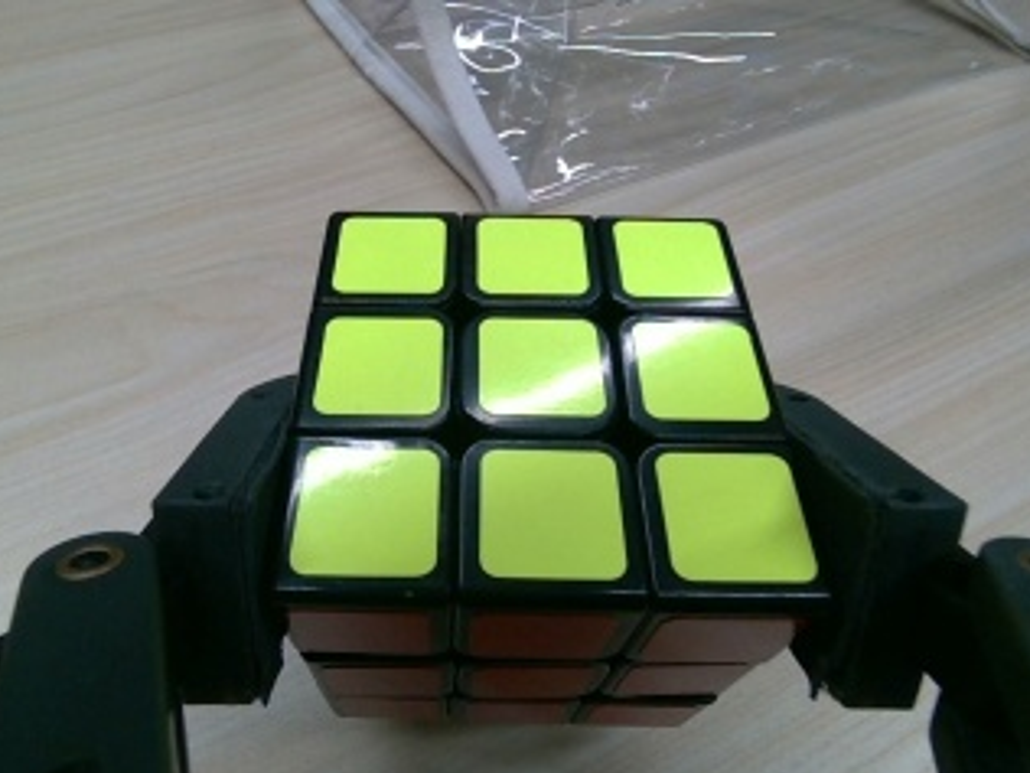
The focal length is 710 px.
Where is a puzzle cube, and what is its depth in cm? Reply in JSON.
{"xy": [549, 569], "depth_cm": 6.4}
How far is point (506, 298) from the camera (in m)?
0.084
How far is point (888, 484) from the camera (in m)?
0.064
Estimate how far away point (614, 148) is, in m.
0.240
